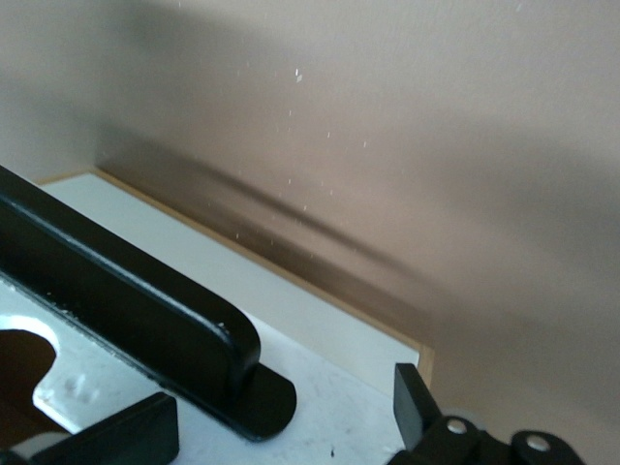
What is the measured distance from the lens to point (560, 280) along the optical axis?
22.6 centimetres

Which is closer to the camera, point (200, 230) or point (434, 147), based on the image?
point (434, 147)

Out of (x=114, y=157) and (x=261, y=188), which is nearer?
(x=261, y=188)

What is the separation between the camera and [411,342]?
279 mm

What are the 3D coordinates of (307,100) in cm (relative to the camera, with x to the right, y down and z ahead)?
(-0.3, -8.7, 24.4)

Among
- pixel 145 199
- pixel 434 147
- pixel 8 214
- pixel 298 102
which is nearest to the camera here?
pixel 8 214

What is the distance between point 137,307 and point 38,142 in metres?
0.321

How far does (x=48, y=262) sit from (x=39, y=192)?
0.032m

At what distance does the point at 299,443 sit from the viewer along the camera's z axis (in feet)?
0.491

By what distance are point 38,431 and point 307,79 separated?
25.7 centimetres

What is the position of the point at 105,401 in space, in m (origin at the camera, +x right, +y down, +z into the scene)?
(-0.080, 0.065, 0.144)

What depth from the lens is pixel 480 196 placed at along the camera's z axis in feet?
0.739

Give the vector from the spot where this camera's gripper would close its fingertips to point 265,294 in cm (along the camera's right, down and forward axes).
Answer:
(-2.4, -1.4, 12.1)

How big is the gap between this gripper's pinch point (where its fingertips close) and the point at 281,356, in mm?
20

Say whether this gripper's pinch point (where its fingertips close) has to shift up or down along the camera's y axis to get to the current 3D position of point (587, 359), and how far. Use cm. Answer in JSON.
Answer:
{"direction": "down", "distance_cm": 2.1}

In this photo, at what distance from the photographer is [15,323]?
163 millimetres

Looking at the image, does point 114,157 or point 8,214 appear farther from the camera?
point 114,157

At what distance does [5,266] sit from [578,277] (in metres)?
0.305

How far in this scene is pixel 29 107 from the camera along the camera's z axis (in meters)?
0.350

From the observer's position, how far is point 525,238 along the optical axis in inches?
8.86

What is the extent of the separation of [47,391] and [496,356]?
0.861 feet

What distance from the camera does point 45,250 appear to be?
15.7 centimetres

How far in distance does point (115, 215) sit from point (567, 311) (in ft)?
1.109

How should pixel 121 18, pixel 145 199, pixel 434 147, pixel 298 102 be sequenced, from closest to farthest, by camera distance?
1. pixel 434 147
2. pixel 298 102
3. pixel 121 18
4. pixel 145 199

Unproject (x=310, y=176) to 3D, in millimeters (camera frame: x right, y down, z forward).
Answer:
(-1, -40, 265)

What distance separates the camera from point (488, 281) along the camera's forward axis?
24.4 centimetres

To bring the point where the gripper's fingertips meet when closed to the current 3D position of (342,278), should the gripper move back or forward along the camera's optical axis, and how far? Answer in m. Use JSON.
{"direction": "forward", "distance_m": 0.125}
